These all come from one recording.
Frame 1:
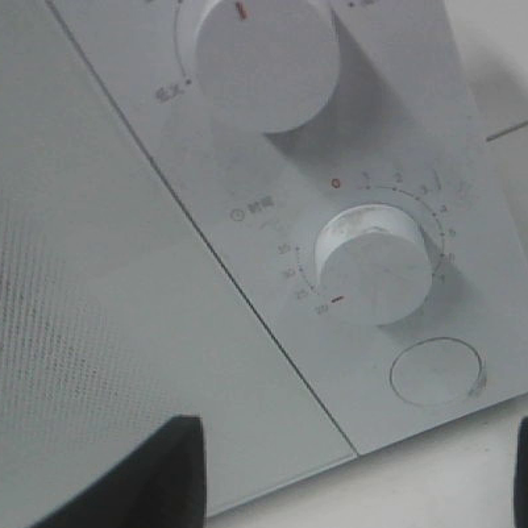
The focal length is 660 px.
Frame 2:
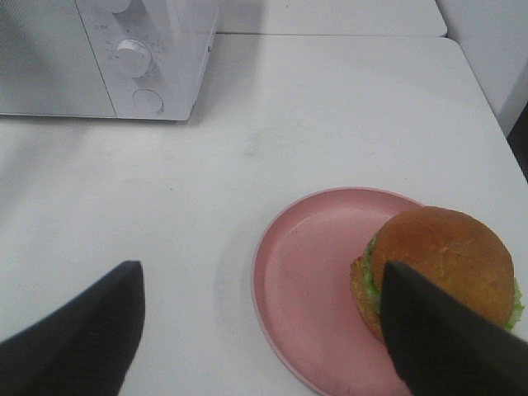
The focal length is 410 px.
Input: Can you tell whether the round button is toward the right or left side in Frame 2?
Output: left
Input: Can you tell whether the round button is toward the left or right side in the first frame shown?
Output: right
